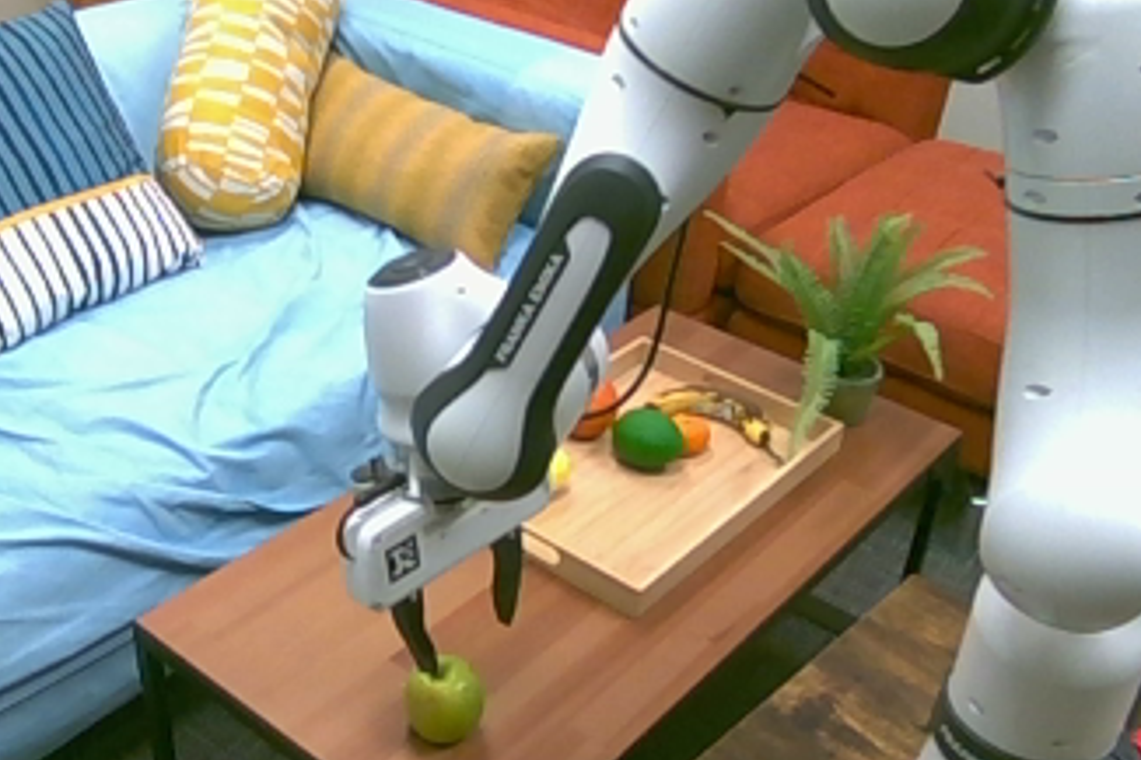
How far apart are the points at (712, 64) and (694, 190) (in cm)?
7.8
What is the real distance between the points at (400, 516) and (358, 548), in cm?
4.0
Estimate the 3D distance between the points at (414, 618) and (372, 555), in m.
0.089
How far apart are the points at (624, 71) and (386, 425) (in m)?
0.339
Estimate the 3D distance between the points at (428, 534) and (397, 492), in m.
0.046
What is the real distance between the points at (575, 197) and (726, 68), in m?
0.111
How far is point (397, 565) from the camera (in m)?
1.068
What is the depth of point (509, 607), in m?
1.183
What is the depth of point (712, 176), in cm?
83.6
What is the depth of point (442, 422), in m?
0.912
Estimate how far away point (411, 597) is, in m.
1.100
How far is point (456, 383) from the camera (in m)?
0.903
